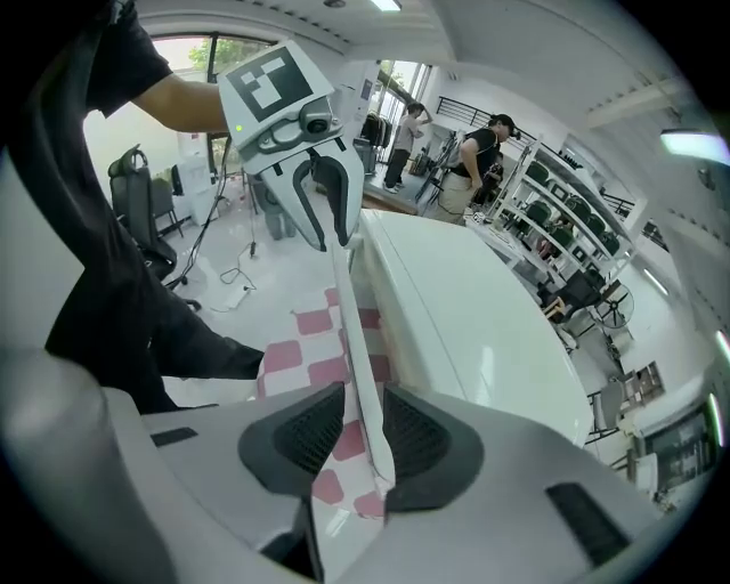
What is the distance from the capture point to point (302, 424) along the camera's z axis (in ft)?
0.202

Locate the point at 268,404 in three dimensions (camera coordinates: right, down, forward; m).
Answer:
(-0.045, 0.049, 0.065)

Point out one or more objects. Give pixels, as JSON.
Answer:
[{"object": "bar", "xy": [347, 308]}]

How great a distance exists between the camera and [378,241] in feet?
0.668

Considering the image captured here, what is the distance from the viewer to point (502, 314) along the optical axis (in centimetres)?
16.2

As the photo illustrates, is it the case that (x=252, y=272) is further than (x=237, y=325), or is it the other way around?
(x=252, y=272)

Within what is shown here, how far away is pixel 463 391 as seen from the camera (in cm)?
11.1

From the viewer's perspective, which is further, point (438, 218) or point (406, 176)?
point (406, 176)

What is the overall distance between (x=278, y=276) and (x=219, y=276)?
0.527m

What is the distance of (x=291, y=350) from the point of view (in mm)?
348

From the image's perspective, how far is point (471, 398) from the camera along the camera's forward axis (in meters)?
0.116

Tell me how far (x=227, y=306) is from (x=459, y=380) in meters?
1.427

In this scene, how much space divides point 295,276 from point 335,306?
1058mm

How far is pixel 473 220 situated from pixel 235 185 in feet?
9.007

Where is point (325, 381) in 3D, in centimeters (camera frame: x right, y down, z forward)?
(-8.1, 17.1, 32.5)

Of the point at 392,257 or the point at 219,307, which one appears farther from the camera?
the point at 219,307

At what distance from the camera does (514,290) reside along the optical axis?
0.199 meters

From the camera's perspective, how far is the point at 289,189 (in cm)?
13.9
